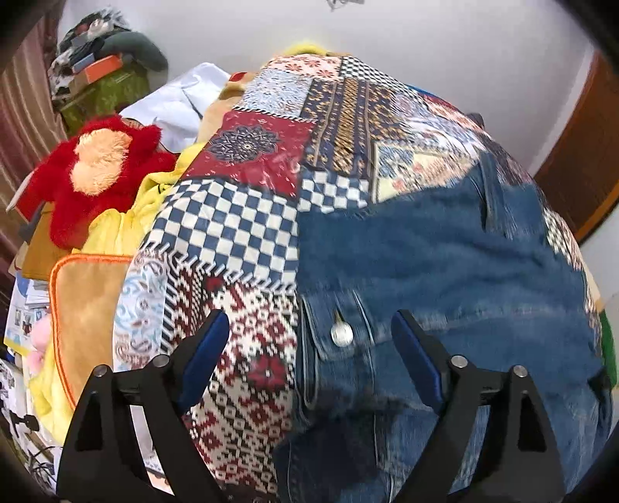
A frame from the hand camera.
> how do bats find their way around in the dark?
many bats use echolocation, making high-pitched calls and listening for the echoes.
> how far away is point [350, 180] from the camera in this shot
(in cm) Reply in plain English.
It's about 29.7 cm away.
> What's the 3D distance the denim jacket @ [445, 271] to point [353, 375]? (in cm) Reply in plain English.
Somewhere around 13.2 cm.
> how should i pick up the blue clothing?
pinch a loose fold and lift gently
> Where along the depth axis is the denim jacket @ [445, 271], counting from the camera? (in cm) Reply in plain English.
About 20.7 cm from the camera.
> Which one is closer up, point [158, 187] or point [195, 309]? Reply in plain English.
That's point [195, 309].
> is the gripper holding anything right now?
no, it looks empty
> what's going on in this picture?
a two-fingered gripper is over a blue denim garment lying on patchwork-patterned fabric, with a red fluffy item, yellow cloth and other clutter off to the left.
